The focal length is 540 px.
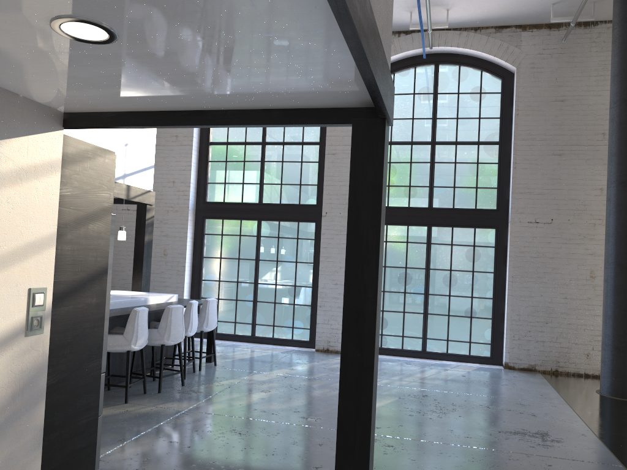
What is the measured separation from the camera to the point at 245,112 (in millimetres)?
2818

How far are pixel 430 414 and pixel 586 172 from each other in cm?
488

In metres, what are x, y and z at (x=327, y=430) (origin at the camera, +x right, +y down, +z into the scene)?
(0.12, 1.68, 4.88)

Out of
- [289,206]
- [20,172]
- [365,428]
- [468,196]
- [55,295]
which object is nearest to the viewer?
[365,428]

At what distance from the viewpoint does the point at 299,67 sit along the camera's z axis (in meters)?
2.16

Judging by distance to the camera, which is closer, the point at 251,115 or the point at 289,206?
the point at 251,115

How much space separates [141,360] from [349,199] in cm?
407

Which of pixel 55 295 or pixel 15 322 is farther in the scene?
pixel 55 295

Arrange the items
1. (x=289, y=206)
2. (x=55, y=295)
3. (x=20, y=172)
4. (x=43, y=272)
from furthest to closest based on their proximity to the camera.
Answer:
(x=289, y=206) > (x=55, y=295) > (x=43, y=272) > (x=20, y=172)

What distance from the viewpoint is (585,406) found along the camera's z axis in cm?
630

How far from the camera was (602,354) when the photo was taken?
7.02 metres

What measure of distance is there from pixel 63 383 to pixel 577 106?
809cm

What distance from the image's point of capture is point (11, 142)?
2730 millimetres

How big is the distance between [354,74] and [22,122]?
176cm

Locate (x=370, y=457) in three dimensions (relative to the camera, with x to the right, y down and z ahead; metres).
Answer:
(0.26, 0.98, 2.50)

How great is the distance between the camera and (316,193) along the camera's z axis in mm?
9601

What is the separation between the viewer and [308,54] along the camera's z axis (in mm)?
2023

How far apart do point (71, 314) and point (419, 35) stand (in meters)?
7.56

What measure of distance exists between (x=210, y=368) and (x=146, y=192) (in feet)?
8.53

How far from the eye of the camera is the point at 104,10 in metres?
1.74

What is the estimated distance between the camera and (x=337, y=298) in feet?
29.9

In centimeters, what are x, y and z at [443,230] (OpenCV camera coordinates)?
(217, -22, 905)

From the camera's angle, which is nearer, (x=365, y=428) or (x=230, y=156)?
(x=365, y=428)
